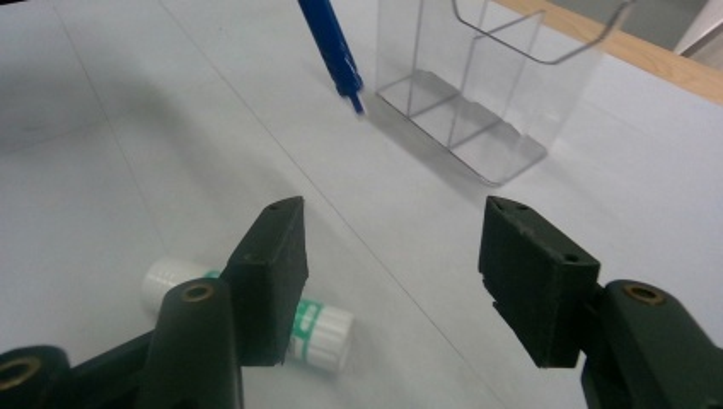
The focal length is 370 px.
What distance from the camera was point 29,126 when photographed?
0.867ft

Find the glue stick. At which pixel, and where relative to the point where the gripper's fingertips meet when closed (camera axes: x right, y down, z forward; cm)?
(319,329), offset (-2.5, 4.2, 3.7)

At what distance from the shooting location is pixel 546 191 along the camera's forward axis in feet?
0.75

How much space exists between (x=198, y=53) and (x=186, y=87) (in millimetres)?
53

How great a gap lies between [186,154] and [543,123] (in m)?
0.22

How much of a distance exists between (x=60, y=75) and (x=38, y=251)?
18.3cm

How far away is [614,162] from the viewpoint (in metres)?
0.24

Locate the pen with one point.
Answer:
(331, 51)

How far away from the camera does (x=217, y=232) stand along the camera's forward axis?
8.23 inches

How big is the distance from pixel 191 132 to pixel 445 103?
17.7cm

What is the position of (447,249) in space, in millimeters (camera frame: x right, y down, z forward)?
(48, 24, 202)

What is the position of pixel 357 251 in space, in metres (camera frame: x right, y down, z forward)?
(-0.001, 0.025, 0.202)

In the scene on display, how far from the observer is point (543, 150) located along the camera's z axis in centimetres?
23.8

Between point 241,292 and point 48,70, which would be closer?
point 241,292

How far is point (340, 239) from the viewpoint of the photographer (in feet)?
0.68

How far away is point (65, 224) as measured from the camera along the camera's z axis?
0.21 meters

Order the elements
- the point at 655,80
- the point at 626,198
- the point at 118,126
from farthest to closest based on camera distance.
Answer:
1. the point at 655,80
2. the point at 118,126
3. the point at 626,198

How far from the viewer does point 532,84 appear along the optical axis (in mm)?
174

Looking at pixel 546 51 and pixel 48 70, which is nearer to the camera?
pixel 546 51
